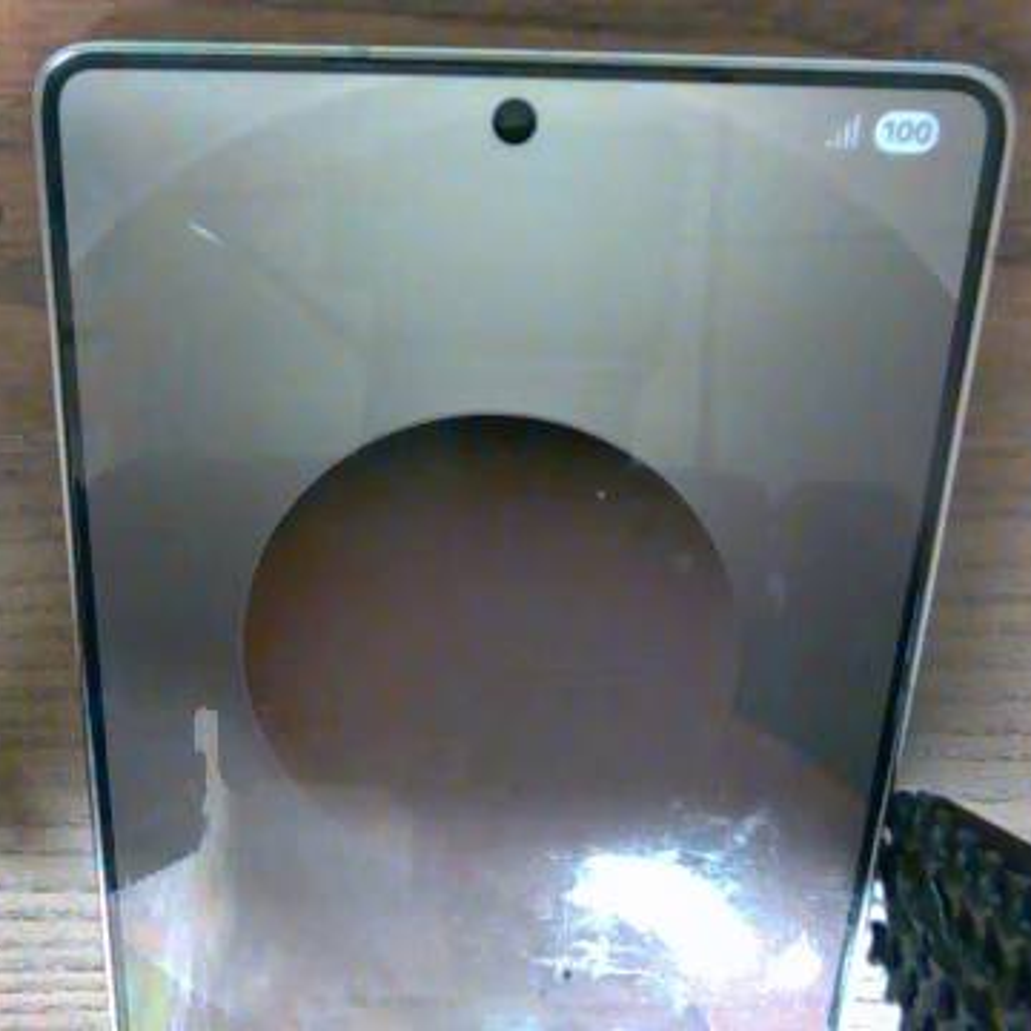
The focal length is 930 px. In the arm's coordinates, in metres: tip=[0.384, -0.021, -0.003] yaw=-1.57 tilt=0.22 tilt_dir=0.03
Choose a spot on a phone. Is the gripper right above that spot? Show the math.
Phone: at (519, 574)
Going straight down, the gripper lands at: (433, 846)
Offset right in the image ~ 0.007 m
Offset up in the image ~ 0.031 m
Image right, in the arm's axes = (cos(yaw), sin(yaw)) = (cos(-1.57), sin(-1.57)) = (0.001, -1.000)
Image up, in the arm's axes = (-sin(yaw), cos(yaw)) = (1.000, 0.001)
Move = offset right * image right + offset up * image up = 0.007 * (0.001, -1.000) + 0.031 * (1.000, 0.001) = (0.031, -0.007) m
Goal = tip + move = (0.384, -0.021) + (0.031, -0.007) = (0.415, -0.028) m
Distance to move = sqrt(0.031**2 + (-0.007)**2) = 0.032 m
Lined up (within 0.02 m)? 0.032 >= 0.02, so no
